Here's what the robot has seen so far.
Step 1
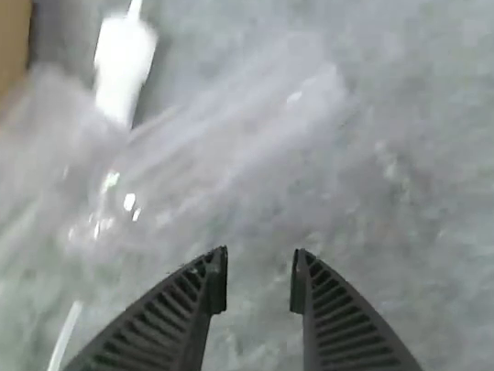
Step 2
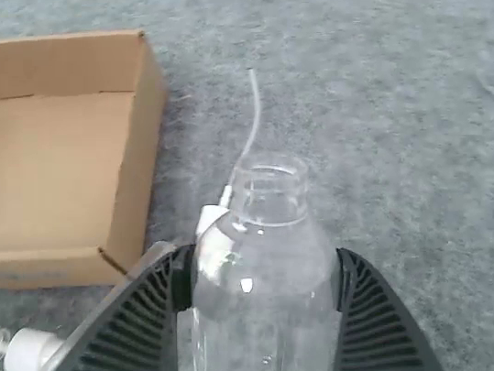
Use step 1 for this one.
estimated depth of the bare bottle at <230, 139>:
183 millimeters
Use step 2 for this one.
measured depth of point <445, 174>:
256 millimeters
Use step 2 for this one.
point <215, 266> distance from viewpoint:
127 millimeters
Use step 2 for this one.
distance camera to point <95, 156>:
296 millimeters
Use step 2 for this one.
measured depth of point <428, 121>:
279 millimeters
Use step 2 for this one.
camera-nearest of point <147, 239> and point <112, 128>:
Point <147, 239>
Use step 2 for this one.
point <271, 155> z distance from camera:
280 millimeters
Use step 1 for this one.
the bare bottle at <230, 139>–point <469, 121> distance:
105 millimeters
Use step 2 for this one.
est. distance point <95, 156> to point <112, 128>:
25 millimeters
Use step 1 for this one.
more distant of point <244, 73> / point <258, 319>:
Point <244, 73>
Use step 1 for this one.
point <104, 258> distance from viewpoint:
172 millimeters
